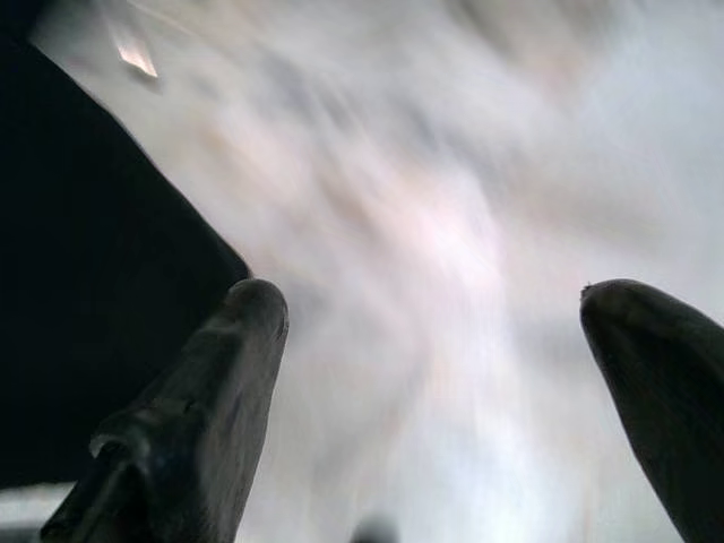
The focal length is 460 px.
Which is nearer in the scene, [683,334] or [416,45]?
[683,334]

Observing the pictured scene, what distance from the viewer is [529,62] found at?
87.8 centimetres

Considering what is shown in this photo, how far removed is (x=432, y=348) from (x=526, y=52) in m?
0.612

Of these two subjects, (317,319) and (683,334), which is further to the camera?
(317,319)

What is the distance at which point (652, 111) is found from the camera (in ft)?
2.760

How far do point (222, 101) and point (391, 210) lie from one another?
411 millimetres

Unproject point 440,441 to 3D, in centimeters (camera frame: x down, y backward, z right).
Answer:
(25.9, -66.8, 11.4)

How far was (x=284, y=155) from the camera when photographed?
85.6 cm

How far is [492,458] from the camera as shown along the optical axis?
2.145 feet

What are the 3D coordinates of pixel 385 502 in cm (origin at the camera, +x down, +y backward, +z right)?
(33.9, -64.7, 3.2)

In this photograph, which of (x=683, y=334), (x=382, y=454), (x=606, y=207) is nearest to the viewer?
(x=683, y=334)

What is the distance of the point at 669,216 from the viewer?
0.802 metres

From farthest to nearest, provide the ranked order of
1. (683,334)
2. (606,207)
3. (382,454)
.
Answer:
(606,207), (382,454), (683,334)

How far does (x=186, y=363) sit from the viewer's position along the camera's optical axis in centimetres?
6.5

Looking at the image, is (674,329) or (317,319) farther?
(317,319)

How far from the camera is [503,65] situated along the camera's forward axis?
0.880 metres

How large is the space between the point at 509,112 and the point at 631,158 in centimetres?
23.5

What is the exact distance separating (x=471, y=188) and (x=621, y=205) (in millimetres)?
269

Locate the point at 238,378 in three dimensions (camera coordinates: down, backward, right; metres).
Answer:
(0.017, -0.068, -0.019)

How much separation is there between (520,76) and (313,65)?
0.406 meters

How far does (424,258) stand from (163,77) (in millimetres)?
652

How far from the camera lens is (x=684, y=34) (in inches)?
34.56

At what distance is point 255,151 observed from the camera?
2.825ft
